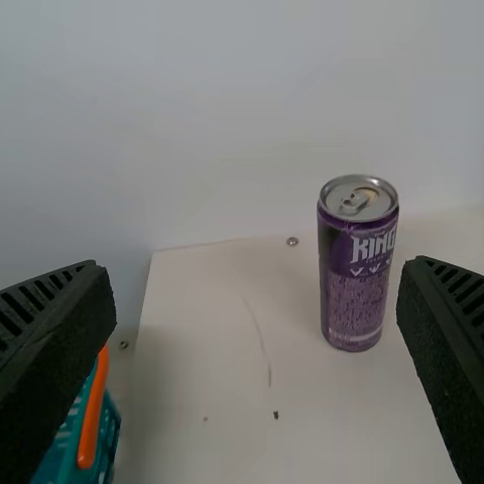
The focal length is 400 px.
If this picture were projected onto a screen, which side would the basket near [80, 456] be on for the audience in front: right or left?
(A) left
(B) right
(A)
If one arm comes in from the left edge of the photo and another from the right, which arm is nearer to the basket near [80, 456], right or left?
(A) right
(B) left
(B)
